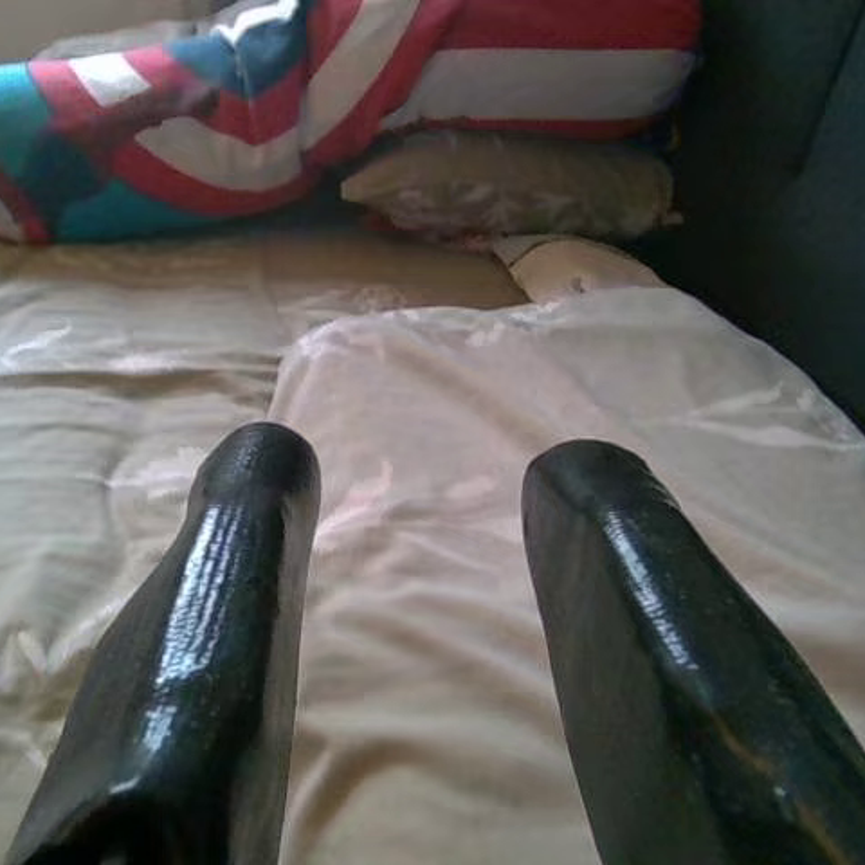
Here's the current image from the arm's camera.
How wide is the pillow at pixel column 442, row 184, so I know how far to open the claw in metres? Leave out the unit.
0.112
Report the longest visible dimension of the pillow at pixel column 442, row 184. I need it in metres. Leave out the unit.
0.417
